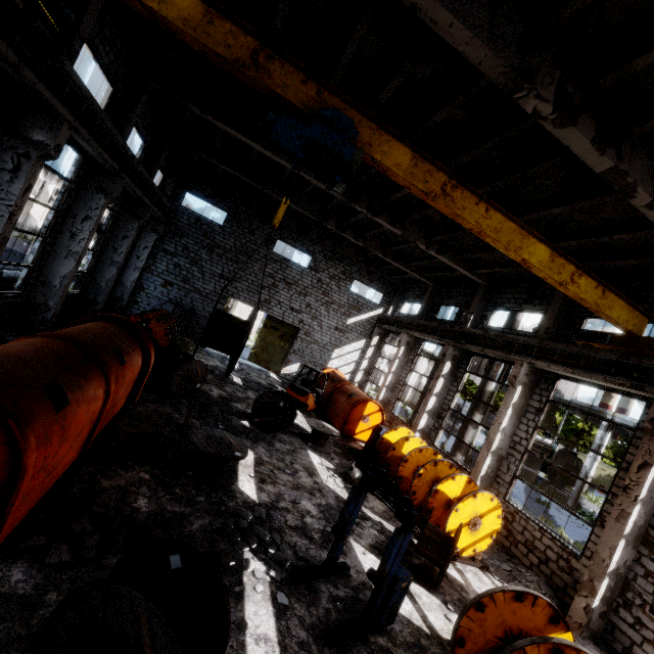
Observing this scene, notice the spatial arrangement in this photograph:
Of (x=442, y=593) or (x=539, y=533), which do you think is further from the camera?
(x=539, y=533)

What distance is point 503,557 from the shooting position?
10.8 metres

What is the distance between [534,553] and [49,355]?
14365mm

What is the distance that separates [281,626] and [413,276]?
66.5 ft

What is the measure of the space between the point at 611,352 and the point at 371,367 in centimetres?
1640

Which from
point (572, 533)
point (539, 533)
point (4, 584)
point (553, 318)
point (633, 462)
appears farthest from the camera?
point (572, 533)

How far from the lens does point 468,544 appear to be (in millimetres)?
9305

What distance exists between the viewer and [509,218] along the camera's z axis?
7961 millimetres

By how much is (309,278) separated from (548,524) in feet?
67.5

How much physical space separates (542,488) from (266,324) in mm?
26529

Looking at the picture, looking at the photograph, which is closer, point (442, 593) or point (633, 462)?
point (442, 593)

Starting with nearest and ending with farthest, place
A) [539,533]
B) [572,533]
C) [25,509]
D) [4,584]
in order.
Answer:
1. [4,584]
2. [25,509]
3. [539,533]
4. [572,533]

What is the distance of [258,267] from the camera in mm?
22672

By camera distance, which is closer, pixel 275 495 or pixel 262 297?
pixel 275 495

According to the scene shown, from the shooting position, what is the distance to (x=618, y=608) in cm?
852

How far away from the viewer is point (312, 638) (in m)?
5.09

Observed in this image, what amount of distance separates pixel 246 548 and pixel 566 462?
37590mm

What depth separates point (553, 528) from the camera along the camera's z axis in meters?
17.8

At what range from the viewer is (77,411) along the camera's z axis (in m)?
5.39

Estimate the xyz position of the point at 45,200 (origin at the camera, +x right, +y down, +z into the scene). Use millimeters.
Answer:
(-41755, -18718, 48500)

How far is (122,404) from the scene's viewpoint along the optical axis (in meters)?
9.05

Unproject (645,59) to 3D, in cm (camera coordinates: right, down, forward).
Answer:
(535, -449, 550)

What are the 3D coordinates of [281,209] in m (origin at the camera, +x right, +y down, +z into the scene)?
(-0.86, -2.23, 6.22)
